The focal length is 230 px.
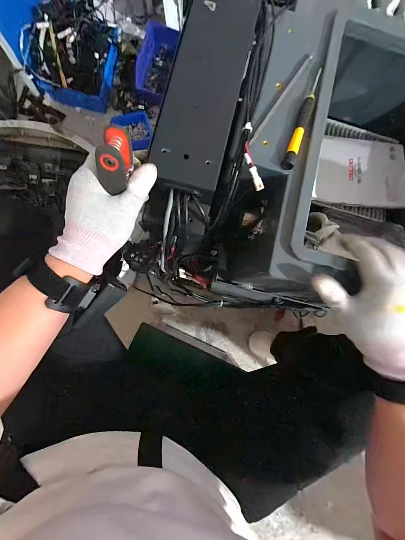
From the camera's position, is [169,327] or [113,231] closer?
[113,231]

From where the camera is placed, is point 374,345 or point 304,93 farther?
point 304,93

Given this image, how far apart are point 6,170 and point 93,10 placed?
0.60m

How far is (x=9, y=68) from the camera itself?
80.2cm

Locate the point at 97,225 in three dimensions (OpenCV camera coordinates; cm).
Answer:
(-10.1, -4.3, 22.1)

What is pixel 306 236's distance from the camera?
347mm

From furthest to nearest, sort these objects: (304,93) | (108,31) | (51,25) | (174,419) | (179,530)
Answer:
(108,31), (51,25), (174,419), (304,93), (179,530)

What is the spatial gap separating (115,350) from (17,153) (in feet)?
2.52

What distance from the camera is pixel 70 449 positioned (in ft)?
1.01

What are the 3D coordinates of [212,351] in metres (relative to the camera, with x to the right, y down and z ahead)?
(0.033, 0.267, 0.756)

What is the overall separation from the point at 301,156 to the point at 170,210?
16.6 centimetres

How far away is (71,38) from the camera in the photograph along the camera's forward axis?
0.71 metres

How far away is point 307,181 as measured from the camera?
0.27 m

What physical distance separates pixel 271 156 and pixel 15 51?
89.1 centimetres

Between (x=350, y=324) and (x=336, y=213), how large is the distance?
0.950 feet

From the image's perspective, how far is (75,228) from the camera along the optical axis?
0.731ft

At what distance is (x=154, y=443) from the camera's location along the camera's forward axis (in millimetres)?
300

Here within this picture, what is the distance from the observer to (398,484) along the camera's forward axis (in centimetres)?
22.9

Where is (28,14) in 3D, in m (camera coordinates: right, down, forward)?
(-0.500, -0.735, 0.662)

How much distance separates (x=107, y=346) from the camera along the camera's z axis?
44.3cm

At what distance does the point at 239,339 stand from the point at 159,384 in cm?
43.6

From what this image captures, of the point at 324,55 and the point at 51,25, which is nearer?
the point at 324,55

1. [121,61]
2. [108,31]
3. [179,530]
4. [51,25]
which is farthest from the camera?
[121,61]
